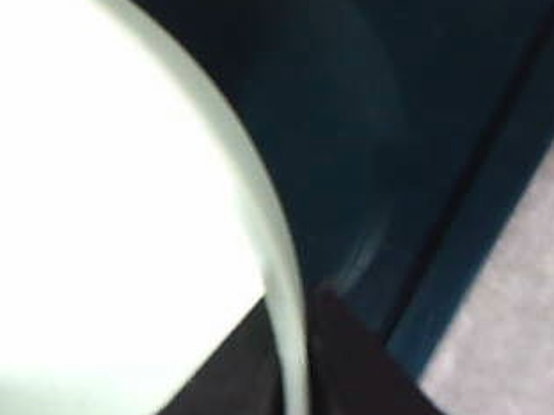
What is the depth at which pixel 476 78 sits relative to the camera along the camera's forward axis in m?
0.159

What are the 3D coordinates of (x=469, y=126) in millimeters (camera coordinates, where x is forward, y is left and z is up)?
(162, -39, 16)

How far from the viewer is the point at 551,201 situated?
166 millimetres

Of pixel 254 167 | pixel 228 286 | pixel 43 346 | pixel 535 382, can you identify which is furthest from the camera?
pixel 535 382

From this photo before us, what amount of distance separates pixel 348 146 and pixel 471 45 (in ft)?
0.107

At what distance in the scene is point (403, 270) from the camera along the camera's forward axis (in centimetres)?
17.3

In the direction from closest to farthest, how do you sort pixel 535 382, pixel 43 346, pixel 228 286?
pixel 228 286
pixel 43 346
pixel 535 382

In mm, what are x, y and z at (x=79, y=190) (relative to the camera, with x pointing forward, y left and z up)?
(146, 35, 3)

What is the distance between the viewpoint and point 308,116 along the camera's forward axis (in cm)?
16.9

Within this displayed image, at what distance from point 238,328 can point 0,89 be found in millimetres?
62

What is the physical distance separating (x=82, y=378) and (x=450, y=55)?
0.094m

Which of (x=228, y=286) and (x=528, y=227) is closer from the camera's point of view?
(x=228, y=286)

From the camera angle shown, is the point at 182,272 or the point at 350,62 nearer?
the point at 182,272

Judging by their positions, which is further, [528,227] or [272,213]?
[528,227]

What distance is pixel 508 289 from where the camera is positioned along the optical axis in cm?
17.3

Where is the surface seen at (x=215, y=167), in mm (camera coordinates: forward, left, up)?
(95, 7, 5)

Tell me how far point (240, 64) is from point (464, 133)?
49mm

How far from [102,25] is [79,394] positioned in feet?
0.274

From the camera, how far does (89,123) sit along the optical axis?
0.137 metres

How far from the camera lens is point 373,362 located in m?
0.100

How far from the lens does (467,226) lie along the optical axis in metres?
0.168

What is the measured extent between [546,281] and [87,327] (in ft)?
0.306

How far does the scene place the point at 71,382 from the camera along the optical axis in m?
0.155
